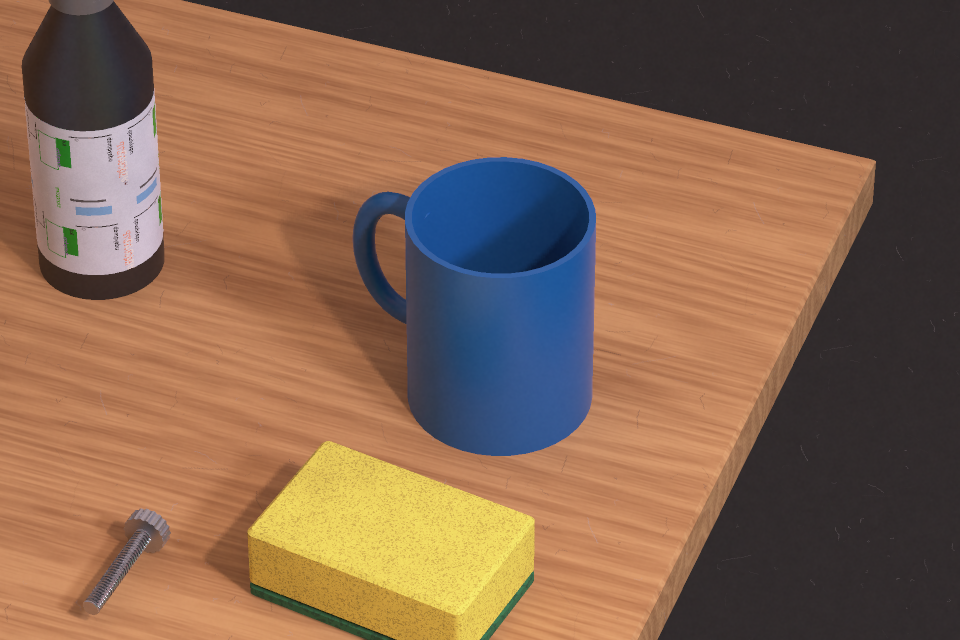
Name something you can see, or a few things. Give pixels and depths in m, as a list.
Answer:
- sponge [389,551]: 1.757 m

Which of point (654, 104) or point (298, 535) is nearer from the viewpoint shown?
point (298, 535)

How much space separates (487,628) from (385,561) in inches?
2.06

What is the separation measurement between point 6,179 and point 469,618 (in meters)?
0.394

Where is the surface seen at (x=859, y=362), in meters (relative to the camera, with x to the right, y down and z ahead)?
(0.268, 0.030, 2.978)

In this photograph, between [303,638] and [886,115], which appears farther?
[886,115]

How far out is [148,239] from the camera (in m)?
1.930

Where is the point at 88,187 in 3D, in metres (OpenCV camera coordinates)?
(-0.176, -0.059, 1.894)

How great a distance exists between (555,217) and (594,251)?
0.041 metres

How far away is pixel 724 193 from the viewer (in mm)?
1997

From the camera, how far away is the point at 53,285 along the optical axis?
194.3 centimetres

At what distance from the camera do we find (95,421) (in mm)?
1874

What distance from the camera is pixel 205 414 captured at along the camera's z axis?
1.878 meters

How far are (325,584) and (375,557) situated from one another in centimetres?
2.5

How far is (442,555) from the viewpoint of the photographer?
5.757 feet

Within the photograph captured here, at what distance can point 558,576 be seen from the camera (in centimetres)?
179.9

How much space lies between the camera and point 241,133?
6.665ft

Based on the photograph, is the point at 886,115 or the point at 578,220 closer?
the point at 578,220
